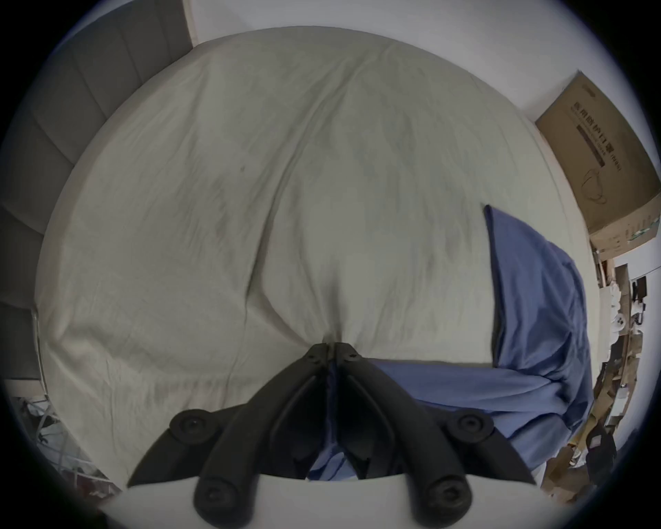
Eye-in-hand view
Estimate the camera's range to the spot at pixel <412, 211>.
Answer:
Around 134mm
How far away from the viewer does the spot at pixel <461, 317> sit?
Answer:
Around 121mm
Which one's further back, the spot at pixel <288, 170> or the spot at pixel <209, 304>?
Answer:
The spot at pixel <288, 170>
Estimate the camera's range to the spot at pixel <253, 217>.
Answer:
Around 118mm
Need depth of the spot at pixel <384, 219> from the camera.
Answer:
Around 129mm
